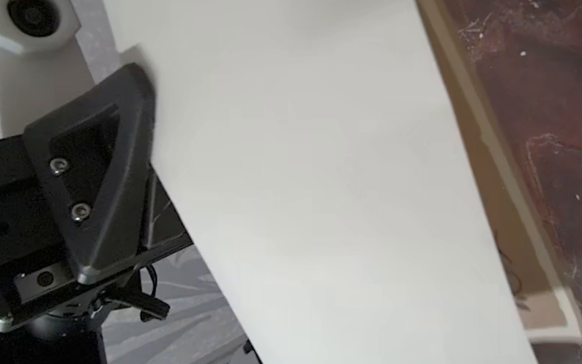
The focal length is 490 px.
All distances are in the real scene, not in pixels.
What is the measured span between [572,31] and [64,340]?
31.5 centimetres

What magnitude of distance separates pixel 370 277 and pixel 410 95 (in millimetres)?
54

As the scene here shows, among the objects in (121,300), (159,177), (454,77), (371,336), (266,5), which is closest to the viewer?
(454,77)

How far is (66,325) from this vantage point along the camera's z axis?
30.8 cm

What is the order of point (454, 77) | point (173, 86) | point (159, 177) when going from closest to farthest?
1. point (454, 77)
2. point (173, 86)
3. point (159, 177)

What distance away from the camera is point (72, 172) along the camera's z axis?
0.219 metres

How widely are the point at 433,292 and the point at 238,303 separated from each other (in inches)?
3.64

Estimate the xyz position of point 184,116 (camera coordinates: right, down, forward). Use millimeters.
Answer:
(-35, -22, 176)

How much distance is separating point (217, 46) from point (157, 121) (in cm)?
4.8

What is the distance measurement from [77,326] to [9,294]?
0.098 meters

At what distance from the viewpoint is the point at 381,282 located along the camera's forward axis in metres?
0.139

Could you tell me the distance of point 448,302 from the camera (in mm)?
124

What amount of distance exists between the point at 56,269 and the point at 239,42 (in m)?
0.136

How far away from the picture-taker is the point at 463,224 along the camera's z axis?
4.39 inches

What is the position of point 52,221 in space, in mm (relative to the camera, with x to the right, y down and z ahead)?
(-98, 14, 230)

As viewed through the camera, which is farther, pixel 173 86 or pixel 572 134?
pixel 572 134

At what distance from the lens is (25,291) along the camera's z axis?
8.79 inches

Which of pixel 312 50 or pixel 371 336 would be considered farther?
pixel 371 336

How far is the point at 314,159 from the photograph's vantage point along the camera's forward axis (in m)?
0.139

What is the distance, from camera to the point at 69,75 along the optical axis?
0.258 m

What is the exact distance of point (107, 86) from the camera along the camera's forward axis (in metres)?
0.192

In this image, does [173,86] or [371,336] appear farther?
[173,86]

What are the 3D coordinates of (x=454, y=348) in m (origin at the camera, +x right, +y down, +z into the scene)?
(0.043, 0.040, 0.129)
